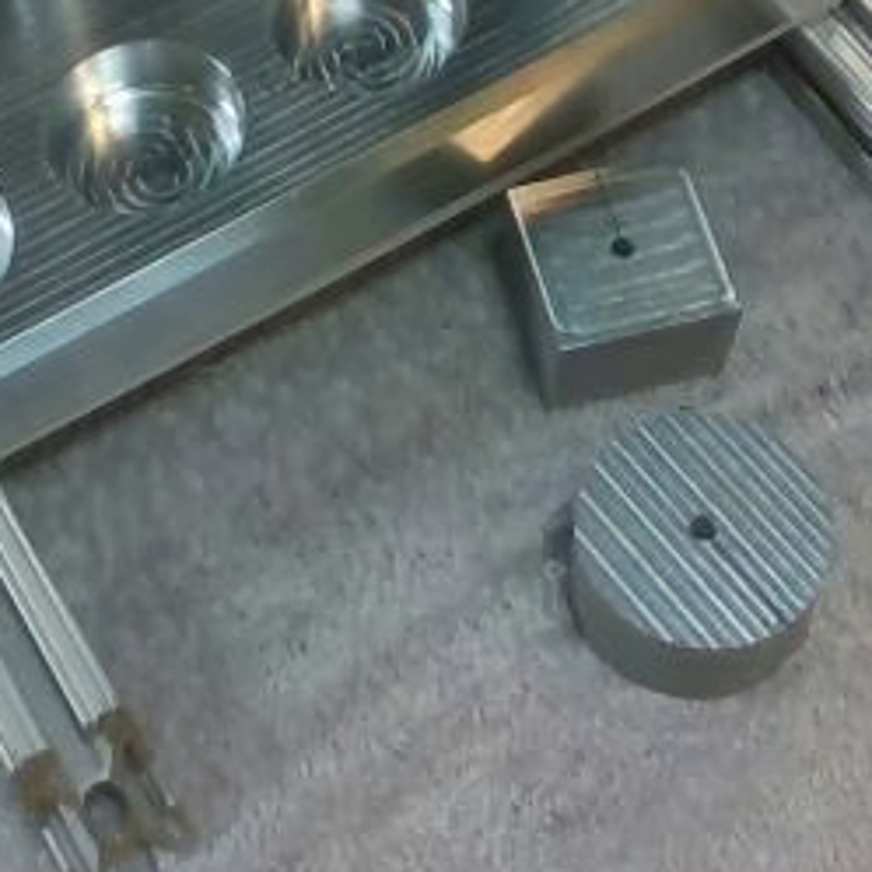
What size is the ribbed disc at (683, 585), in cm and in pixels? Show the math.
True size ~ 5.5 cm
Edges: (649, 689), (739, 420)
Apparent size = sqrt((739 - 649)**2 + (689 - 420)**2) = 284 px
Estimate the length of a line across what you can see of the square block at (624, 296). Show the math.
True size ~ 4.6 cm
Edges: (596, 171), (645, 386)
Apparent size = sqrt((645 - 596)**2 + (386 - 171)**2) = 221 px
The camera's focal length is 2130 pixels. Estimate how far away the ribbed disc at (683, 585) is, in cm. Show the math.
Depth = focal length * true size / apparent size = 2130 * 5.5 / 284 = 41.2 cm
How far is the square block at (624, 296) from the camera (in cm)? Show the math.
Depth = focal length * true size / apparent size = 2130 * 4.6 / 221 = 44.3 cm
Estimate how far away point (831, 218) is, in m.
0.473
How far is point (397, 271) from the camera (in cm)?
47.0
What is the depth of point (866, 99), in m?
0.462
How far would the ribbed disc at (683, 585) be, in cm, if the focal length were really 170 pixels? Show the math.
Depth = focal length * true size / apparent size = 170 * 5.5 / 284 = 3.3 cm
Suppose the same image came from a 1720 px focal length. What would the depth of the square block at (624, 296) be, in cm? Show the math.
Depth = focal length * true size / apparent size = 1720 * 4.6 / 221 = 35.8 cm
